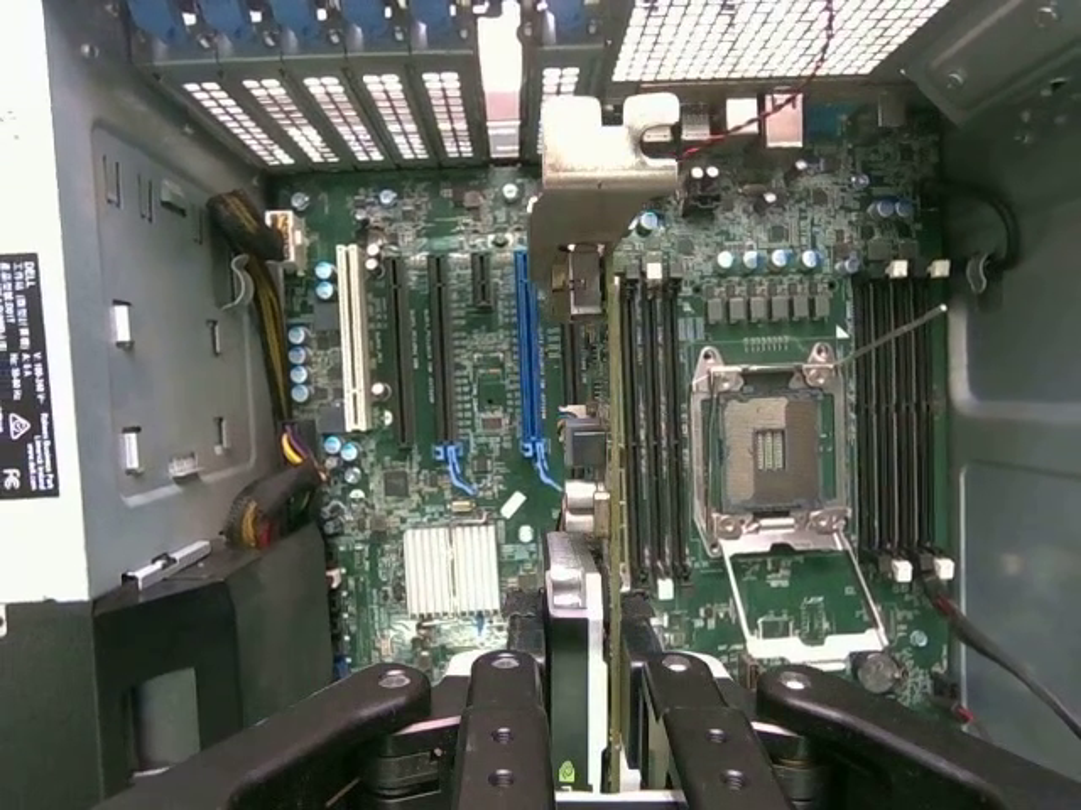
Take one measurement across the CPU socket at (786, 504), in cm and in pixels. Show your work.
Physical span ≈ 7.6 cm
Edge pixels: (694, 519), (846, 495)
Span in pixels = √((846 − 694)² + (519 − 495)²) = 154 px
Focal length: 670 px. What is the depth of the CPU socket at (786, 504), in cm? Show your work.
Distance from the camera = focal length × physical span / span in pixels = 670 × 7.6 / 154 = 33.1 cm
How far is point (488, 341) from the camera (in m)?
0.32
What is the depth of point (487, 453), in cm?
32.0
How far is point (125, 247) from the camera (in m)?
0.20
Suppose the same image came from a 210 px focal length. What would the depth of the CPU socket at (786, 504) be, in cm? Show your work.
Distance from the camera = focal length × physical span / span in pixels = 210 × 7.6 / 154 = 10.4 cm
